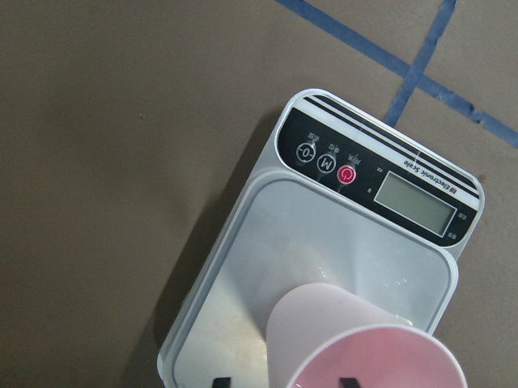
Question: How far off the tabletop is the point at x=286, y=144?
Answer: 1.9 cm

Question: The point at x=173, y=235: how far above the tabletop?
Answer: 0.0 cm

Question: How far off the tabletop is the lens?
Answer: 24.5 cm

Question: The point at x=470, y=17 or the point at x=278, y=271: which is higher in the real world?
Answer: the point at x=278, y=271

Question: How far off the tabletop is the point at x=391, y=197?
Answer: 2.1 cm

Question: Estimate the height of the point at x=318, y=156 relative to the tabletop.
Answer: 2.0 cm

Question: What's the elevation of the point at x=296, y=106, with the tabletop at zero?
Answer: 1.9 cm

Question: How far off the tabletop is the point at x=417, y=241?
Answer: 3.6 cm

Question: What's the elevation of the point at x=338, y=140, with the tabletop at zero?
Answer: 2.0 cm

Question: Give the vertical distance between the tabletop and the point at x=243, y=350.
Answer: 3.3 cm

